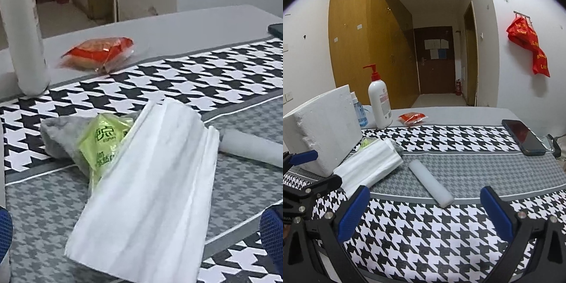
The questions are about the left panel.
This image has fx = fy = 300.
Measured point to point, the folded white cloth at (152, 195) and the green packet at (101, 146) are 5cm apart.
From the image, the width of the folded white cloth at (152, 195) is estimated at 7cm.
The distance from the camera to the grey rag at (60, 133) is 22cm.
